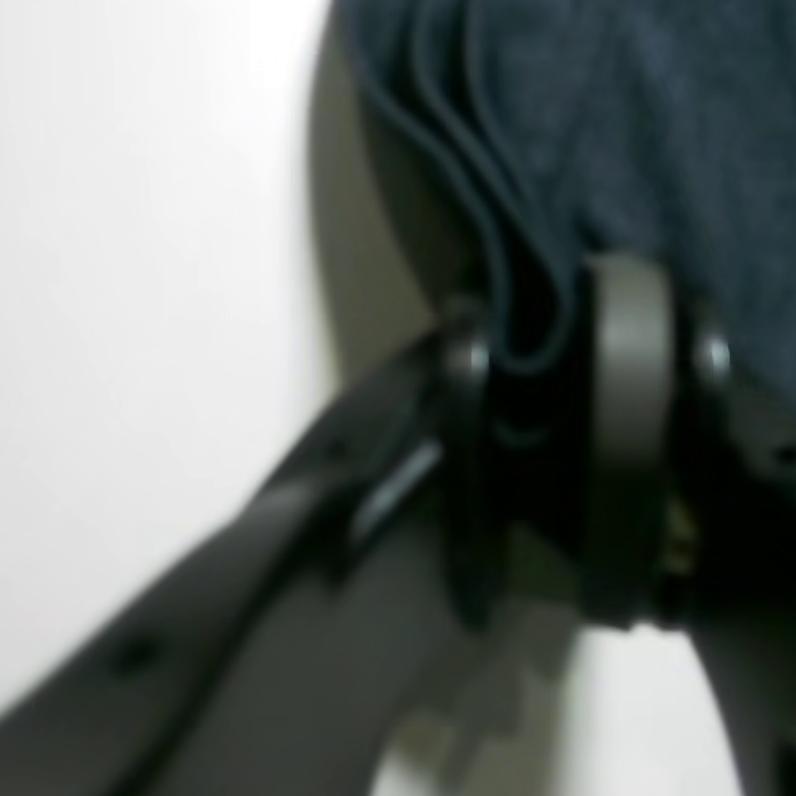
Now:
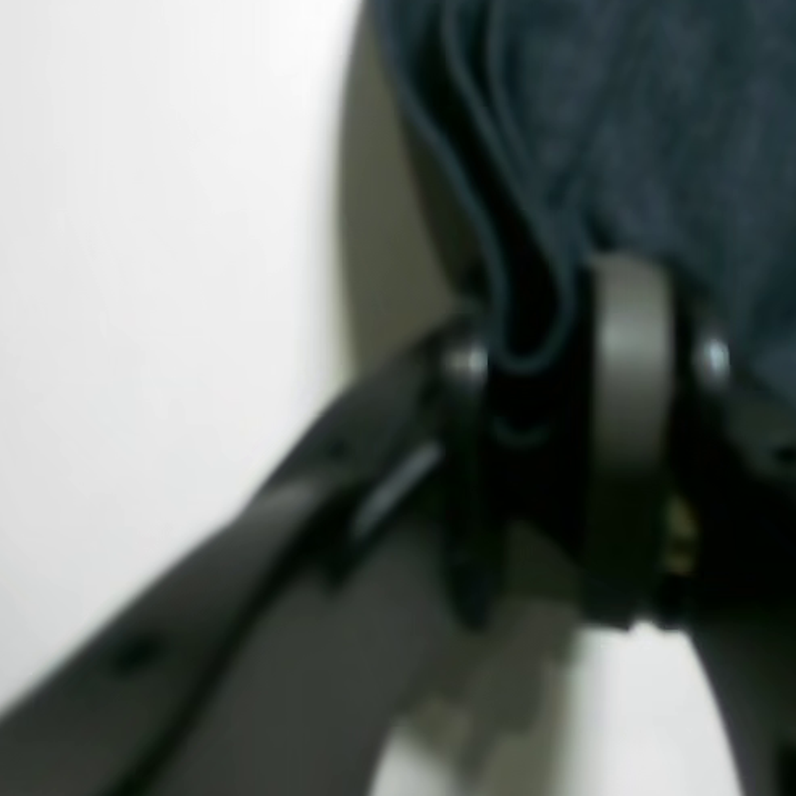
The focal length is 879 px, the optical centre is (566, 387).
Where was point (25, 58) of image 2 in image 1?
out of view
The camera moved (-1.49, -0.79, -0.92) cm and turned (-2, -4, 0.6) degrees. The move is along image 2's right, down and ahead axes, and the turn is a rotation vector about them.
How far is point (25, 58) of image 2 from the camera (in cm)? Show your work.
Match in image 1: out of view, so can't triangulate
Depth by eye ~ 12.3 cm
